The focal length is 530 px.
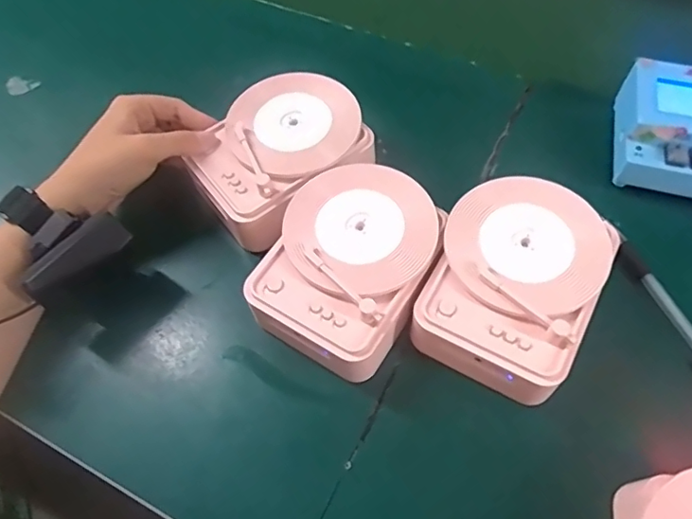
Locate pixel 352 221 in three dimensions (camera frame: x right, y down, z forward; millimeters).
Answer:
(5, -26, 357)

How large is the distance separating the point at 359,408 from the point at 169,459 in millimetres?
125

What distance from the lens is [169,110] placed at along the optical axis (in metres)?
0.408

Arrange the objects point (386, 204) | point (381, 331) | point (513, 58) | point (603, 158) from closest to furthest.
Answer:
point (381, 331), point (386, 204), point (603, 158), point (513, 58)

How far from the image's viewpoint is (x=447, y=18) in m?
0.769

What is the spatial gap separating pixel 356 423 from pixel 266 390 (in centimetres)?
6.5

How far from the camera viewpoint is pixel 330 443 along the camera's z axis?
0.332 metres

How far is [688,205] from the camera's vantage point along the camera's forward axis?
404mm

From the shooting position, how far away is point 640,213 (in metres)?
0.401

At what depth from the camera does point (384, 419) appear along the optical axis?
0.337 m

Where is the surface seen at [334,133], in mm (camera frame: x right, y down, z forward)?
(-8, -93, 392)

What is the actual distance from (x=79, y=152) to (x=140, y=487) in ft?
0.744

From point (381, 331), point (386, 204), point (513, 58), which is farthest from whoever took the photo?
point (513, 58)

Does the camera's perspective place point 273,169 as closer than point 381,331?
No

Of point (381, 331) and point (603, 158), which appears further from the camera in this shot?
point (603, 158)

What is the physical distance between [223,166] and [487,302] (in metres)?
0.211

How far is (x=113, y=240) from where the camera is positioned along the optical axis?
1.135 feet

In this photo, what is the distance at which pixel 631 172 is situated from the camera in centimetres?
39.7

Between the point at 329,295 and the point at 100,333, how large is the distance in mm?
171

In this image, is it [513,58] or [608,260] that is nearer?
[608,260]

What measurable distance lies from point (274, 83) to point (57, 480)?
920 millimetres

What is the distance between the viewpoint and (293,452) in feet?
1.095

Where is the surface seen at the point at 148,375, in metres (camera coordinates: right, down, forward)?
(-0.135, 0.079, 0.361)
